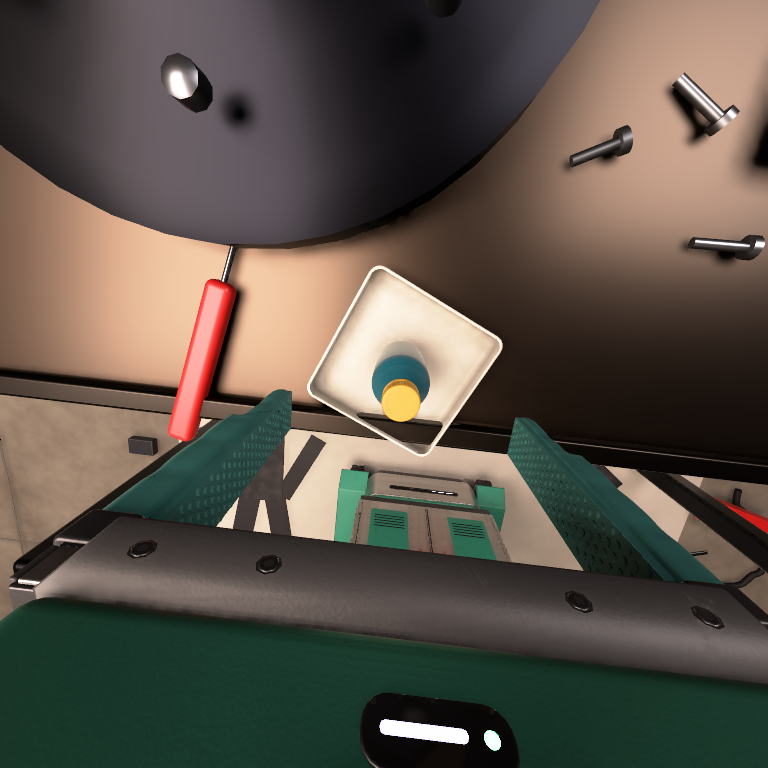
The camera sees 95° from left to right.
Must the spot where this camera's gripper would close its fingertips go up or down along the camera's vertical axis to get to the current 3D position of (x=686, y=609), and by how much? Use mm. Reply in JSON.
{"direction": "down", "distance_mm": 20}

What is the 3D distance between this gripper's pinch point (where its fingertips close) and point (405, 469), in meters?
1.094

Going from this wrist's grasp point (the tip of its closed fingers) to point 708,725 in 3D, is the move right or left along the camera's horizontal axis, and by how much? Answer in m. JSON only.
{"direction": "right", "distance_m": 0.034}

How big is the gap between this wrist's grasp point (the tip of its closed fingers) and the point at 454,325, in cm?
18.8

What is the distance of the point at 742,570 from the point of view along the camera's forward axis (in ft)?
4.341

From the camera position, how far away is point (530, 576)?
7.1cm

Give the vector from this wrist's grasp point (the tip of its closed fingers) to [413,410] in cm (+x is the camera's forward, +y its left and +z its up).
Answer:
(4.3, -1.1, 0.4)

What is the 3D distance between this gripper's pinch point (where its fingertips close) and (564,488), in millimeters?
93

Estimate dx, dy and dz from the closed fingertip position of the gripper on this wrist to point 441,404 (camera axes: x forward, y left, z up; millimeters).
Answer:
(180, -53, 0)

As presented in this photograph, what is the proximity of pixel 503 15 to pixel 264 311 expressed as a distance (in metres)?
0.301

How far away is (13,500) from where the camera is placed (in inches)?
54.12

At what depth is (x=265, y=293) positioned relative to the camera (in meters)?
0.366

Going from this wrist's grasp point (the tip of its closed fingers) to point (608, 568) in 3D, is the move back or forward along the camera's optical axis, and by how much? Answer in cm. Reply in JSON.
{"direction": "back", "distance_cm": 9.7}

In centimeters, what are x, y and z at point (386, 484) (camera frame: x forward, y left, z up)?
(112.1, -0.8, -32.0)

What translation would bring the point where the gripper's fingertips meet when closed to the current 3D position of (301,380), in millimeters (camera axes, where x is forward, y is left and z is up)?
(183, 101, 27)

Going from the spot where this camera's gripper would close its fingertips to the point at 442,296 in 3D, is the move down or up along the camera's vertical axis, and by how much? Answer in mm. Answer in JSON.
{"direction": "up", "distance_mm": 112}

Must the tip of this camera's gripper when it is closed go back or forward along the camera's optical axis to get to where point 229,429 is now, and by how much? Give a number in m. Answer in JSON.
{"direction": "back", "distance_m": 0.063}

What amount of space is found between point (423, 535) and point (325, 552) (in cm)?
90.4

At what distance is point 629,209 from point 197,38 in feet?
1.240

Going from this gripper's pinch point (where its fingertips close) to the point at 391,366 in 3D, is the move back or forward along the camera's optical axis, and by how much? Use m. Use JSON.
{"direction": "forward", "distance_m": 0.077}
